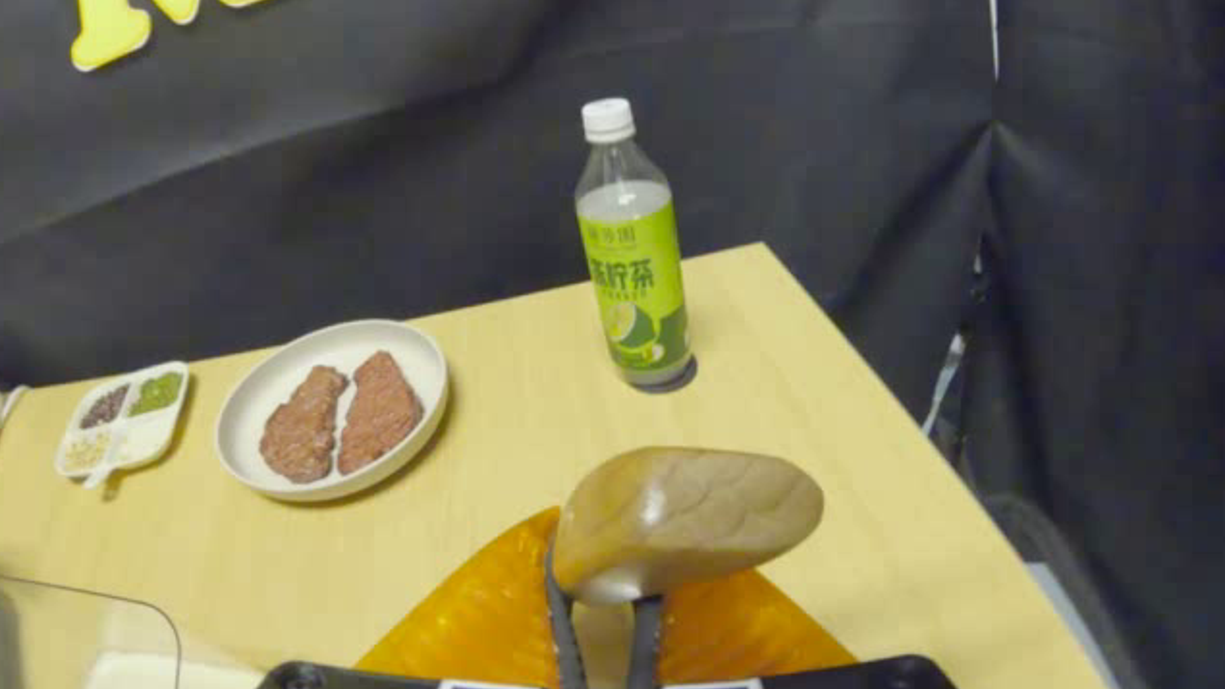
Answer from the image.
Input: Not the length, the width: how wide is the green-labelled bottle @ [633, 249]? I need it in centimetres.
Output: Just about 6 centimetres.
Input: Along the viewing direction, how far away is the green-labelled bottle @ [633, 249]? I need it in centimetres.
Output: 37 centimetres.
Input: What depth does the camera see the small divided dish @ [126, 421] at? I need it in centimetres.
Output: Looks like 47 centimetres.
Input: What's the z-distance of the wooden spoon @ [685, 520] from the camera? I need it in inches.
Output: Roughly 3 inches.
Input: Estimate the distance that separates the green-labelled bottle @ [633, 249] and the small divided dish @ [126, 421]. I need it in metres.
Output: approx 0.53 metres
